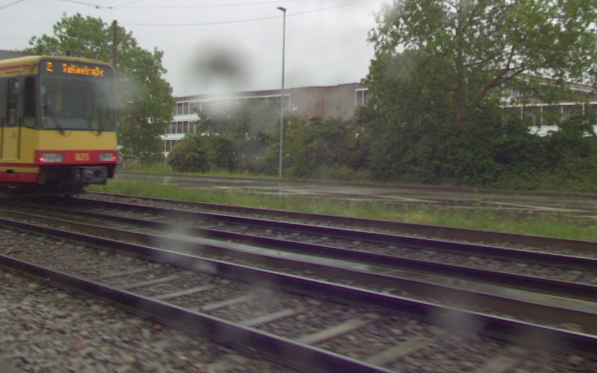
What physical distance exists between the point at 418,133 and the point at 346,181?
15.1 ft

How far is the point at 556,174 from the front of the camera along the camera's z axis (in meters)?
26.7

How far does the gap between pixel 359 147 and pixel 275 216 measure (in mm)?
22146

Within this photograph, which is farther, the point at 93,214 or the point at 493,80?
the point at 493,80

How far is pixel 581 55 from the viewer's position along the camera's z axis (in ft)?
78.8

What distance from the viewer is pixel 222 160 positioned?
5185 cm

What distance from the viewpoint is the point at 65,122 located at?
13.0 meters

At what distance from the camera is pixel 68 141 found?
12.9 m

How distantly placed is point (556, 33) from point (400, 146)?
970 centimetres

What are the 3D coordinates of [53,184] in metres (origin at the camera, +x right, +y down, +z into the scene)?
(-5.22, -0.06, 12.99)

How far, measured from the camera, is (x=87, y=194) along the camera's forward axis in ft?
46.0

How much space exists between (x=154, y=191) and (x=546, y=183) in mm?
17630

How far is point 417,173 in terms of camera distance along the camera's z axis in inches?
1161

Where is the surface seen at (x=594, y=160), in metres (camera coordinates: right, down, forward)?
(12.99, -1.08, 25.62)

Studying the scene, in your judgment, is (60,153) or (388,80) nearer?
(60,153)

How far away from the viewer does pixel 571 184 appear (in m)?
25.4

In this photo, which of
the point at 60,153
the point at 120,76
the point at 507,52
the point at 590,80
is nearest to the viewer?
the point at 60,153

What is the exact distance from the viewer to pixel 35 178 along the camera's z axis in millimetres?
13183

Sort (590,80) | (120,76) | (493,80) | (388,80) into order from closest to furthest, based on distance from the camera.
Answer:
(120,76) → (590,80) → (388,80) → (493,80)

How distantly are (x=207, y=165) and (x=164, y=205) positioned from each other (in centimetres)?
2844

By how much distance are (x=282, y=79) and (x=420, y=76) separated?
1178 cm

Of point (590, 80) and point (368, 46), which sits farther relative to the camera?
point (368, 46)

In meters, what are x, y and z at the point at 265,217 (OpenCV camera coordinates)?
(-0.69, 0.62, 12.72)
